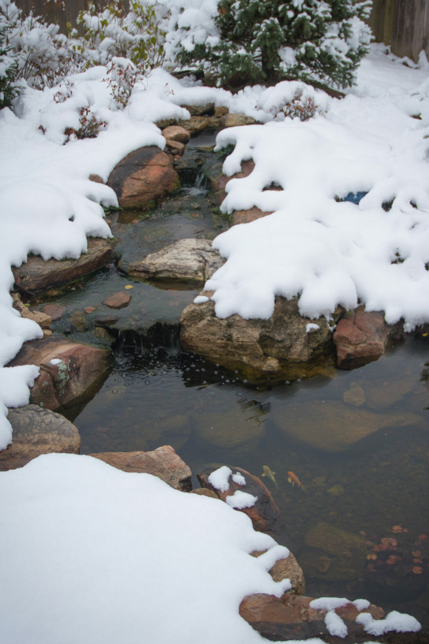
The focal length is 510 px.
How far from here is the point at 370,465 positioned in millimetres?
3170

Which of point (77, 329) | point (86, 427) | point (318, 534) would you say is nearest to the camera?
point (318, 534)

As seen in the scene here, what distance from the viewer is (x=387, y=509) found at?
289cm

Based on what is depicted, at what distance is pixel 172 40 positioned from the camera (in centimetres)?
726

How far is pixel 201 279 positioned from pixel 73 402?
161 cm

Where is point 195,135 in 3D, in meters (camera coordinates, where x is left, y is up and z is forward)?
(0.26, 2.55, 7.00)

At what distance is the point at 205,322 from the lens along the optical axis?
407 centimetres

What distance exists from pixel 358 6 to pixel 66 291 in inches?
218

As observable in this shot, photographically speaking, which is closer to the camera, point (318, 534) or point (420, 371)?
point (318, 534)

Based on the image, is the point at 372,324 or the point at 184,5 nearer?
the point at 372,324

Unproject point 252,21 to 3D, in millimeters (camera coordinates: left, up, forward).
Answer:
(-513, 4023, 6742)

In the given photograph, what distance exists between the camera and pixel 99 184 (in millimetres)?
5641

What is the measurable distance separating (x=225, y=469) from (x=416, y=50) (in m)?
9.08

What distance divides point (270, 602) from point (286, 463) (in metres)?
1.17

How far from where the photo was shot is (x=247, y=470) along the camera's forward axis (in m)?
3.19

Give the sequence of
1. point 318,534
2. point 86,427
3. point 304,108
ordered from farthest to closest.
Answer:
point 304,108 > point 86,427 > point 318,534

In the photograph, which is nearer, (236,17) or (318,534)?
(318,534)

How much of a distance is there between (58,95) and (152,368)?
14.5ft

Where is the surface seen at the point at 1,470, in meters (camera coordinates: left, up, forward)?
(1.11, -0.78, 2.78)

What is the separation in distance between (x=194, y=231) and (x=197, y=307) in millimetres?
1484

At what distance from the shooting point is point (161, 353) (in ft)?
13.7

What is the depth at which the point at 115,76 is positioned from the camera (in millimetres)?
7008

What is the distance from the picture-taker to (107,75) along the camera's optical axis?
677 centimetres
